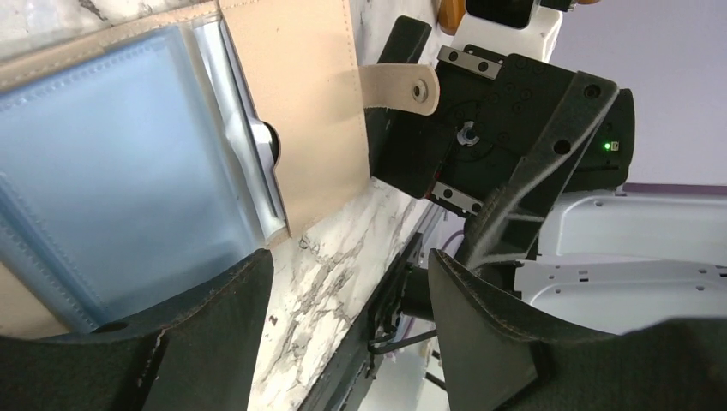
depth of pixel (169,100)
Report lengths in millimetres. 118 millimetres
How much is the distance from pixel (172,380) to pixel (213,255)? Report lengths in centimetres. 8.2 centimetres
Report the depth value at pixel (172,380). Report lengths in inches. 2.7 inches
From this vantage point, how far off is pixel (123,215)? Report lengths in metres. 0.111 metres
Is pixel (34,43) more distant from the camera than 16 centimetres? no
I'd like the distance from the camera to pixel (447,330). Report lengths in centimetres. 11.3 centimetres
